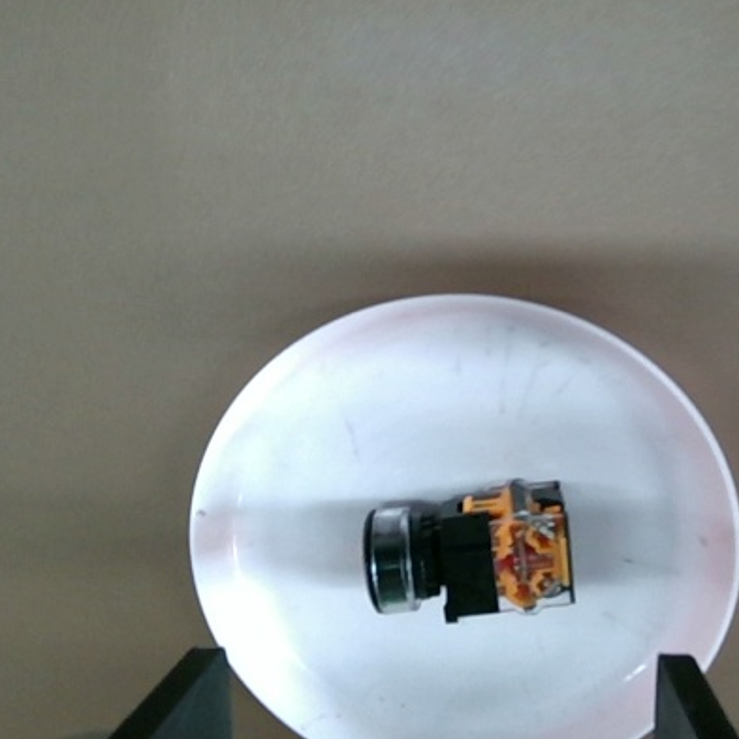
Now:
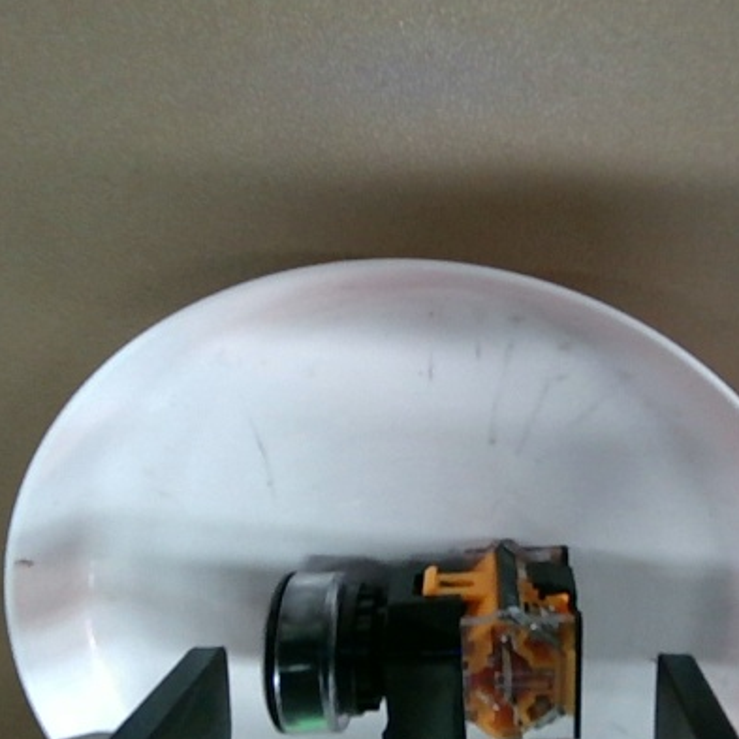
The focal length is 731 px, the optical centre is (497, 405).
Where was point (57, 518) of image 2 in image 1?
[219, 484]
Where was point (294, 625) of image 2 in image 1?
[383, 538]
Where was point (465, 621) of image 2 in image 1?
[492, 522]
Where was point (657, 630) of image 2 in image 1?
[625, 537]
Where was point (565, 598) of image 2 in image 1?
[557, 508]
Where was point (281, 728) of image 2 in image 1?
[379, 610]
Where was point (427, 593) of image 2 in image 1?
[466, 511]
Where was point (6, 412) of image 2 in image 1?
[179, 418]
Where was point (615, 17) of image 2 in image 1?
[557, 140]
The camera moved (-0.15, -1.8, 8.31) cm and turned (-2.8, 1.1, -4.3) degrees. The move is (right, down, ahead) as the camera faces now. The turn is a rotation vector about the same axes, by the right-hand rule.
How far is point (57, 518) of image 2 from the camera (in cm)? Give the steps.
In image 1: (219, 484)
Lens distortion: small
Without the rotation = (219, 484) rotated by (2.8, -1.1, 4.3) degrees = (200, 427)
Parallax in x = 200 - 57 = 143 px
Pixels from centre = 200 - 497 = -297 px
Depth = (focal length × move right - pixels from centre × move ahead) / parallax = (731 × (-0.15) - (-297) × 8.31) / 143 = (-109.65 - (-2468.07)) / 143 = 2358.42 / 143 = 16.5 cm
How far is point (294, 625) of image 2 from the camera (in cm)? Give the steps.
In image 1: (383, 538)
Lens distortion: small
Without the rotation = (383, 538) rotated by (2.8, -1.1, 4.3) degrees = (361, 492)
Parallax in y = 492 - 625 = -133 px
Pixels from centre = 492 - 405 = 87 px
Depth = (focal length × move down - pixels from centre × move ahead) / parallax = (731 × (-1.8) - 87 × 8.31) / (-133) = (-1315.8 - 722.97) / (-133) = -2038.77 / (-133) = 15.3 cm
